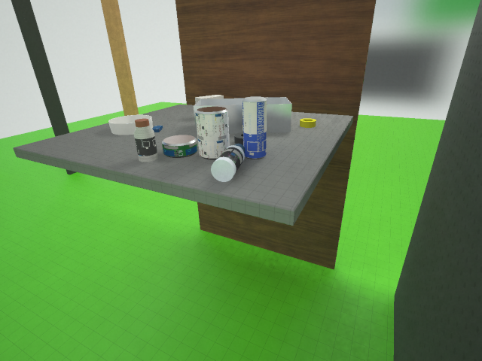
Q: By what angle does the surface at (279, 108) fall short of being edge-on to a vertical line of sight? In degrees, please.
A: approximately 0°
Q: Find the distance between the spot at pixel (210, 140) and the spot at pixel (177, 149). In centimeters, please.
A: approximately 9 centimeters
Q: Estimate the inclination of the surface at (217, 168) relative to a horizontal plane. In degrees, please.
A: approximately 90°
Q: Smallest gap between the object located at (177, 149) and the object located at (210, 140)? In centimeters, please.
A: approximately 1 centimeter
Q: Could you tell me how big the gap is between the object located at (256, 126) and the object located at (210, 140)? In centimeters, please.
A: approximately 3 centimeters
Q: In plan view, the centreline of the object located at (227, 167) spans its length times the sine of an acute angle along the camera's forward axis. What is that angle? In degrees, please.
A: approximately 76°
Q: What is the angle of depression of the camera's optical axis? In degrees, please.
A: approximately 25°
